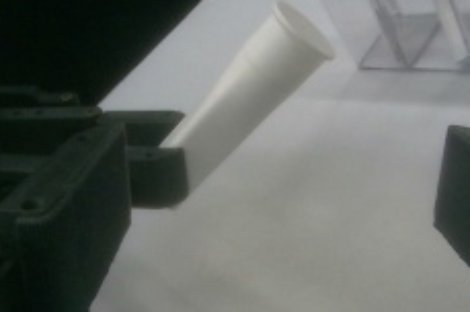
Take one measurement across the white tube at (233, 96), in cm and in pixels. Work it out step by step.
True span ~ 6.4 cm
Edge pixels: (180, 147), (310, 25)
Apparent span = sqrt((310 - 180)**2 + (147 - 25)**2) = 178 px
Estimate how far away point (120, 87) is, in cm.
55.2
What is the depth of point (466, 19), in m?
0.222
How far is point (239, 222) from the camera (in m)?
0.265
